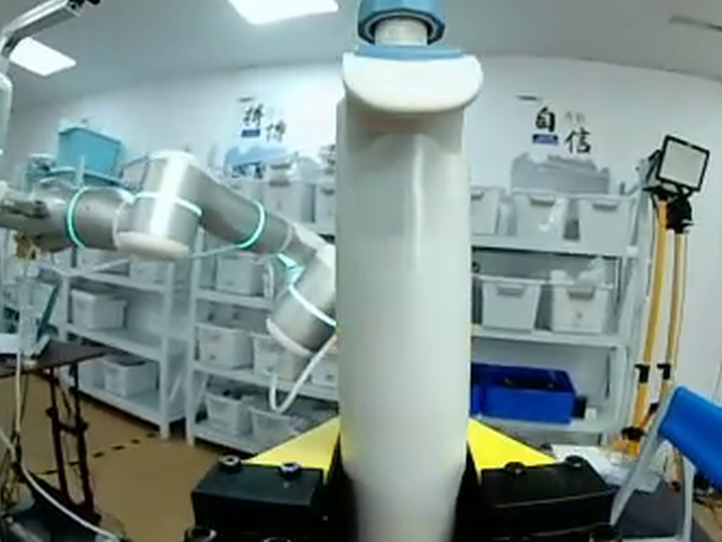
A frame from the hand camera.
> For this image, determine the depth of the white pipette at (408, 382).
Approx. 76 mm.
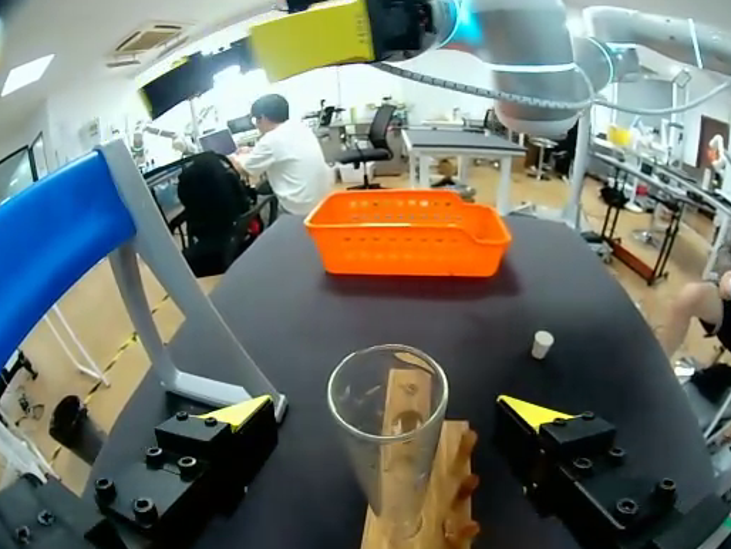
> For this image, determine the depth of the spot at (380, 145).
Approx. 2758 mm.
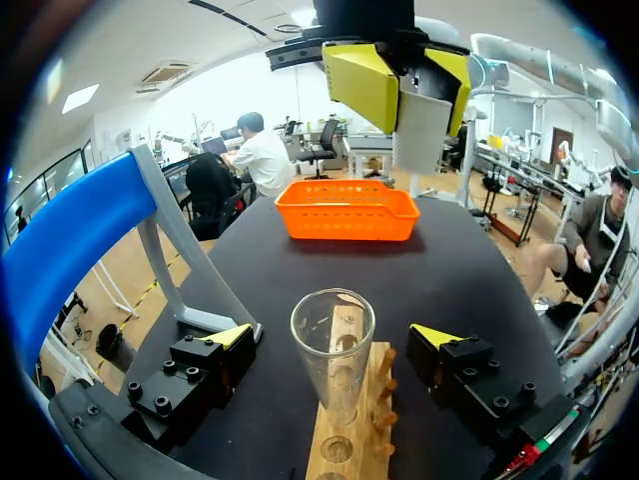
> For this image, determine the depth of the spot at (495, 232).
Approx. 1817 mm.
